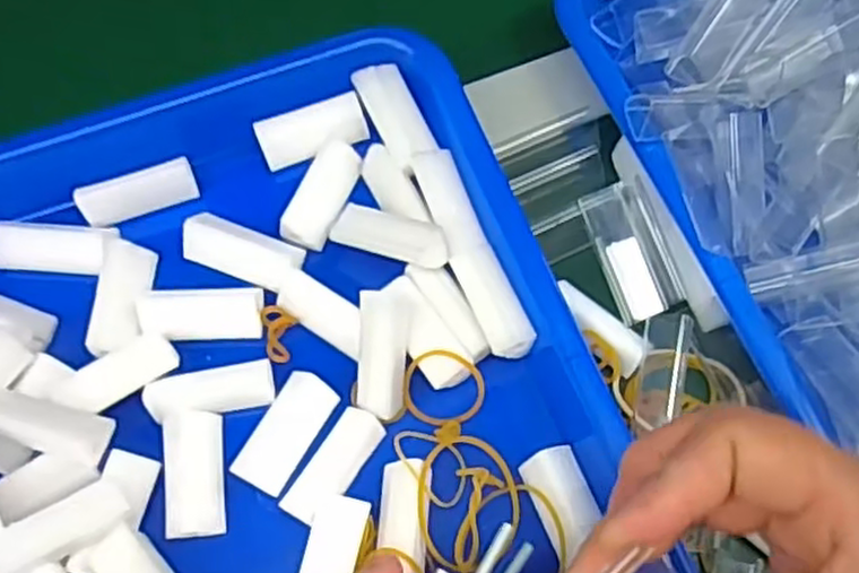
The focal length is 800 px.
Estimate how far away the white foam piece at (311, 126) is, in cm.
34.1
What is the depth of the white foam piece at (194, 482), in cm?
29.9
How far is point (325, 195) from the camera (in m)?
0.33
